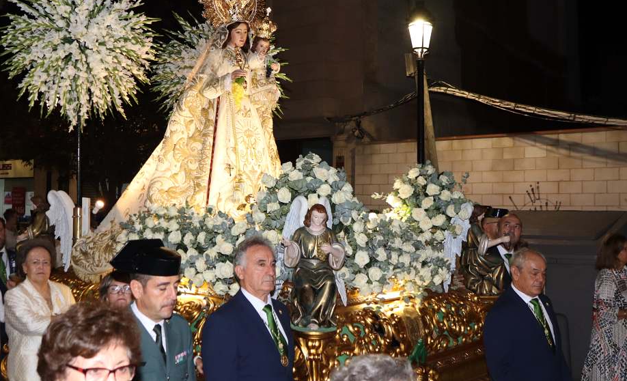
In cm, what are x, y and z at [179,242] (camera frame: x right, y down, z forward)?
(-106, 41, 570)

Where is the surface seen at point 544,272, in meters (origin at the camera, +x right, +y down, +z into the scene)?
(1.39, 0.50, 4.41)

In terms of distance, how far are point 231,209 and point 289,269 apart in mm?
1759

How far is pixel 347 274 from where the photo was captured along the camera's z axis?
5284 millimetres

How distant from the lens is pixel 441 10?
65.4 feet

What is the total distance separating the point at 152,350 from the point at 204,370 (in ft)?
1.03

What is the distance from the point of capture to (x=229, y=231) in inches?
220

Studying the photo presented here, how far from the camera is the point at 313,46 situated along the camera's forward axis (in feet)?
57.9

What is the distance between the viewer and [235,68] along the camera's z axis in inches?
301

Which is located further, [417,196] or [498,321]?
[417,196]

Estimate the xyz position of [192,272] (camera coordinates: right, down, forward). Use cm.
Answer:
(-91, 62, 544)

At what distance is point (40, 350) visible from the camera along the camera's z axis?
2452 mm

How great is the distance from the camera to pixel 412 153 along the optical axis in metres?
15.7

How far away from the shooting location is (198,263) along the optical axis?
5357 millimetres

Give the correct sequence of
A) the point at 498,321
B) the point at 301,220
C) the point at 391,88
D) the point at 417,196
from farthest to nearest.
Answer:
1. the point at 391,88
2. the point at 417,196
3. the point at 301,220
4. the point at 498,321

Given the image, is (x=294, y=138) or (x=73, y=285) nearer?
(x=73, y=285)

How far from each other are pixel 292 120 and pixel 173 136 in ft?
34.3

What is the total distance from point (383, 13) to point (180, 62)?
9690 millimetres

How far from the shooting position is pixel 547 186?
47.0ft

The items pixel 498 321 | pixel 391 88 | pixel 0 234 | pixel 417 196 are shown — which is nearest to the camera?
pixel 498 321

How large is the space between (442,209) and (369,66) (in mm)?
11648

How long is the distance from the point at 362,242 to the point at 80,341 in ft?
10.4

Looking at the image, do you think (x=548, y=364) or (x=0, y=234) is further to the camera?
(x=0, y=234)
